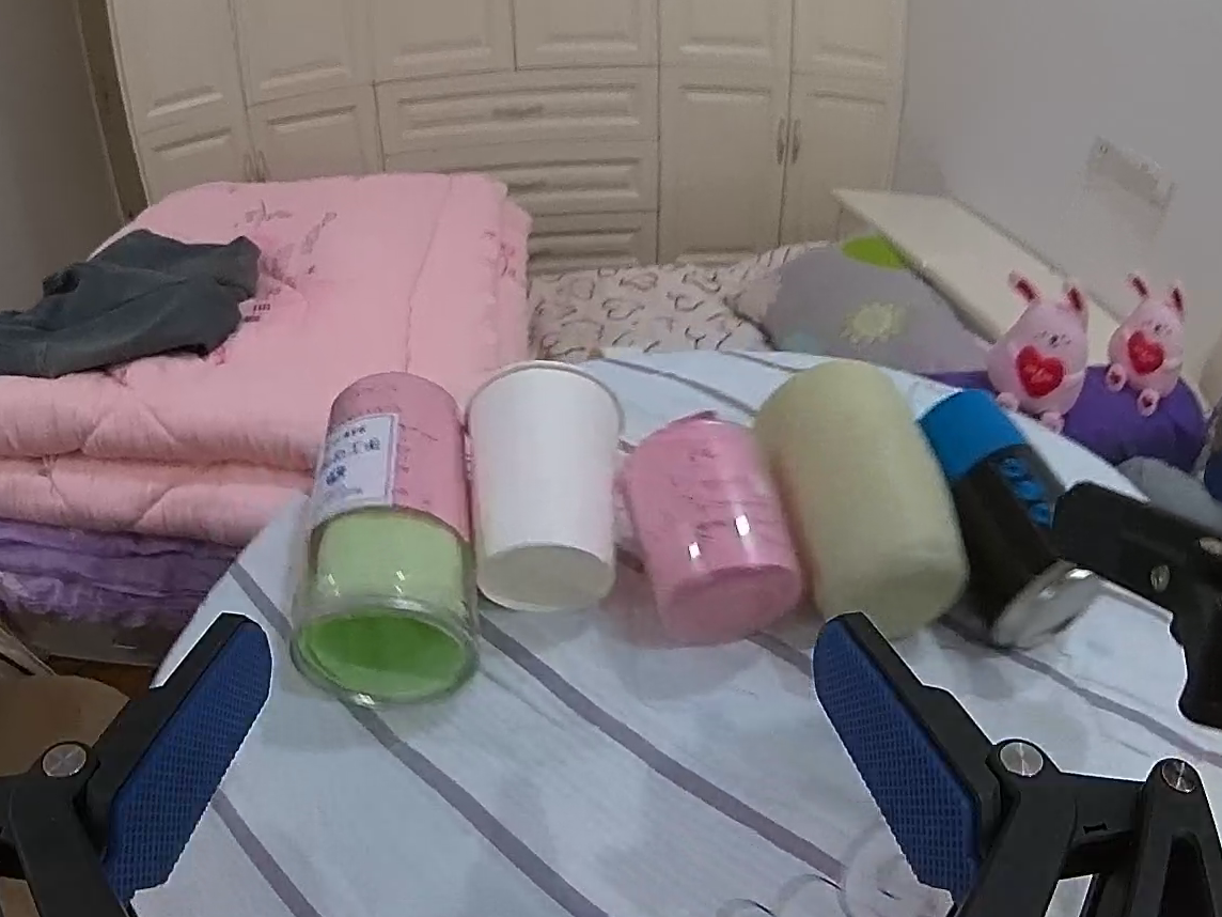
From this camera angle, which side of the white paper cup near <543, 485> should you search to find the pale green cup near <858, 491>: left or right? right
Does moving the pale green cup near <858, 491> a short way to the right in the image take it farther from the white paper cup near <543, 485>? yes
